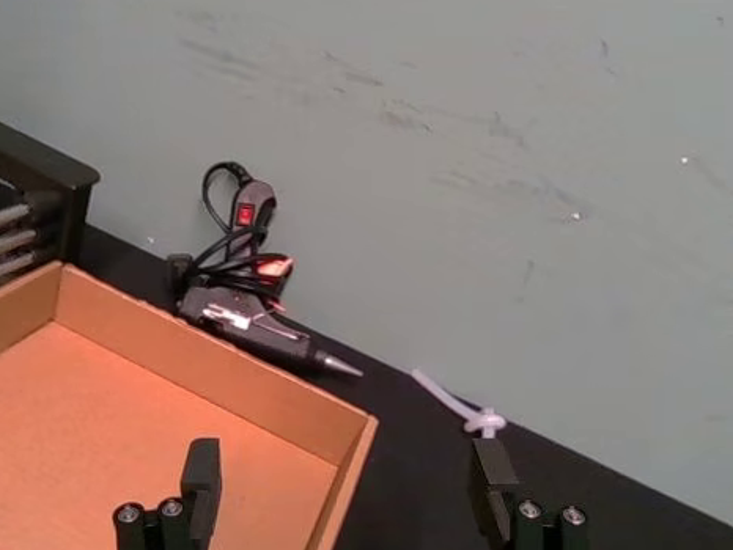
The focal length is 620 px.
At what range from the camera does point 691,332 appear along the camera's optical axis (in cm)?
38.4

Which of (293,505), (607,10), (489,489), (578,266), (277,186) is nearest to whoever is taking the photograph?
(489,489)

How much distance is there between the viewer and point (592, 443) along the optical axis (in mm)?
429

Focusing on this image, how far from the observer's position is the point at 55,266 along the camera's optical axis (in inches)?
13.27

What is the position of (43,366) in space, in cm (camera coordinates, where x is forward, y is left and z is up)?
(32.2, 17.4, -5.0)

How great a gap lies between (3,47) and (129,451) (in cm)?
32.9

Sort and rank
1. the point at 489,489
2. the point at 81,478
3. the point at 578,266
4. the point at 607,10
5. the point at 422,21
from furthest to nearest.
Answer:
1. the point at 578,266
2. the point at 422,21
3. the point at 607,10
4. the point at 81,478
5. the point at 489,489

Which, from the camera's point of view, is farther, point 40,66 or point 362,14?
point 40,66

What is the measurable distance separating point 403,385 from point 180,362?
0.159 metres

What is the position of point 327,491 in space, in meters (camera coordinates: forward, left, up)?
(0.325, 0.020, -0.114)

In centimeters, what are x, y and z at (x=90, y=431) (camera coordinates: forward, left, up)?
(29.8, 13.7, -7.8)

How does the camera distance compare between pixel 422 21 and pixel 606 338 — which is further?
pixel 606 338

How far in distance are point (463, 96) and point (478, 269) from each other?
0.108 meters

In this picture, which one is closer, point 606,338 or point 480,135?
point 480,135

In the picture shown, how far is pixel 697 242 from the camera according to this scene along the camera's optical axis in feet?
1.192

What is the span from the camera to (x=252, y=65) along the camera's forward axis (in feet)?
1.281

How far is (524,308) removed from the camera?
0.404 meters

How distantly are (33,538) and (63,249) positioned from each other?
160 millimetres

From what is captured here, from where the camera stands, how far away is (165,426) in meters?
0.319

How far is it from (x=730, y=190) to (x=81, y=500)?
14.37 inches

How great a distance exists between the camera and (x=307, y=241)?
0.424m

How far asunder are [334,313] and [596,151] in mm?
200

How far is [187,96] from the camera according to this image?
1.348 ft
